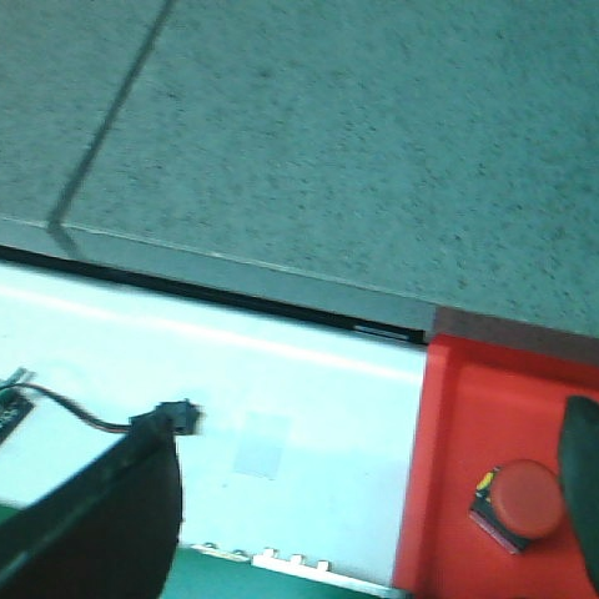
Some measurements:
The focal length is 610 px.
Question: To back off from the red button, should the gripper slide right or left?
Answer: Left.

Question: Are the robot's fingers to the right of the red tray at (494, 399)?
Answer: No.

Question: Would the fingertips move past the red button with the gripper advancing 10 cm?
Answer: No.

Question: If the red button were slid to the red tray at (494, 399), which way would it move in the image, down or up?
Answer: Up.

